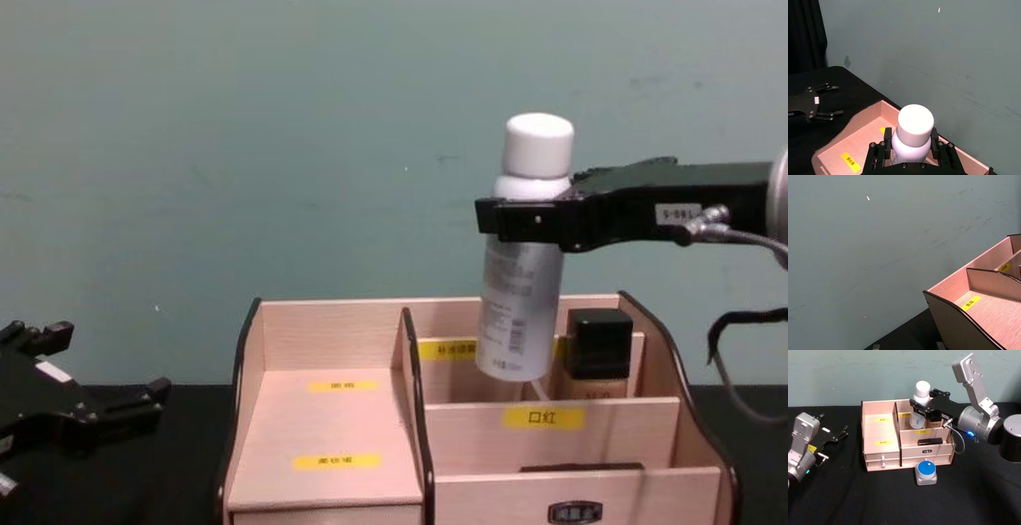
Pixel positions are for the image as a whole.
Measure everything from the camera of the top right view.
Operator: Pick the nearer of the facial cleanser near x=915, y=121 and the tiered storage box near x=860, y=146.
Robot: The facial cleanser.
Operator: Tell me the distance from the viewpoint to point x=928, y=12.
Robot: 39.5 centimetres.
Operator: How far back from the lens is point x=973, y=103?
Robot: 39.0 centimetres.
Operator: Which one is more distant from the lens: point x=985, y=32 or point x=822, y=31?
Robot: Point x=822, y=31.
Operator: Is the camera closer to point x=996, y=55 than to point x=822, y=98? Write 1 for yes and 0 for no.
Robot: 1
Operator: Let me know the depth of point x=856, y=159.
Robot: 28.8 centimetres.
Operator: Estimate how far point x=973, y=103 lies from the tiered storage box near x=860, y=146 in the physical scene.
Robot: 30.5 centimetres.
